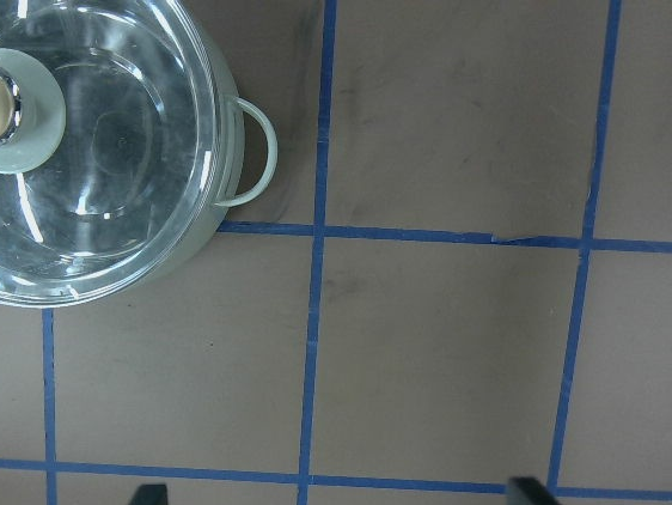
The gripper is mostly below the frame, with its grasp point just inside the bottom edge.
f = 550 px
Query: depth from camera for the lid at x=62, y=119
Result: It's about 31.8cm away.
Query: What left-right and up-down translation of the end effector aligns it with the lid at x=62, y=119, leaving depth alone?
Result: Adjust 14.5cm to the left and 14.0cm up.
